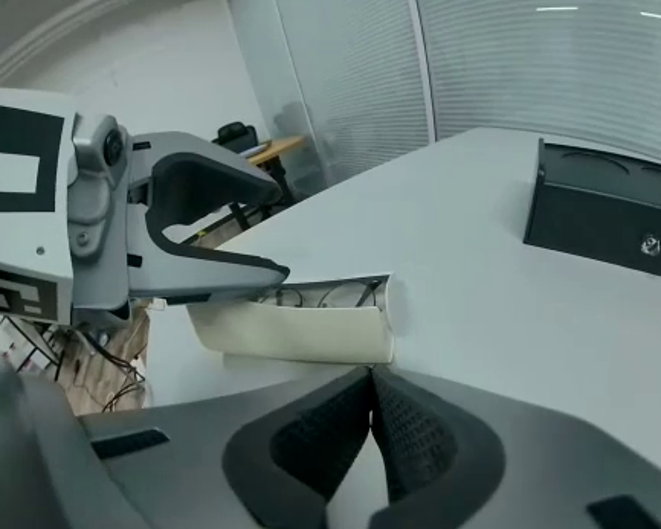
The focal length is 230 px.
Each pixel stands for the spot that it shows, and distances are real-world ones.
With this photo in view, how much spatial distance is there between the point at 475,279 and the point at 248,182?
216 millimetres

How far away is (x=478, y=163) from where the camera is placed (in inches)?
15.35

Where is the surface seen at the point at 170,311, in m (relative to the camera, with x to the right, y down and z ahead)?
(-0.238, 0.070, 0.314)

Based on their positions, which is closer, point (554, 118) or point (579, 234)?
point (579, 234)

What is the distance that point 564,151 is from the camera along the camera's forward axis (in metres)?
0.18

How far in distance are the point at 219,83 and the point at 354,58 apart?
205.5 cm

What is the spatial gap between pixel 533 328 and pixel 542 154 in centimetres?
19.7

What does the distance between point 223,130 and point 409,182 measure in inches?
103.38

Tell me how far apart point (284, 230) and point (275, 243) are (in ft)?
0.12

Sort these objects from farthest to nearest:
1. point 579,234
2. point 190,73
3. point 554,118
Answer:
1. point 190,73
2. point 554,118
3. point 579,234

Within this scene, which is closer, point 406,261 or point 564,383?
point 564,383

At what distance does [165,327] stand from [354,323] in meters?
0.28

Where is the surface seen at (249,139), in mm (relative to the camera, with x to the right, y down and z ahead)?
(-927, -1361, 2337)

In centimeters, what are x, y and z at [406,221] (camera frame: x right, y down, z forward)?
(10.5, -5.9, 30.3)

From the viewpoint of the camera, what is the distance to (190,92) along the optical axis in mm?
2026

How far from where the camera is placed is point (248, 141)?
2.34m

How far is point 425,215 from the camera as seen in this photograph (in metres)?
0.30

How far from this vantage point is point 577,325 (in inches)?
4.57

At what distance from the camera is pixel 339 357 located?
0.17m

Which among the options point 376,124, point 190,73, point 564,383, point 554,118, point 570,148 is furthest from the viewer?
point 190,73

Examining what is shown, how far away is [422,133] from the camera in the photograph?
88.8cm

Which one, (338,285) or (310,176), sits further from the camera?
(310,176)

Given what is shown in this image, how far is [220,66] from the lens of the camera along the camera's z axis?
2.01m
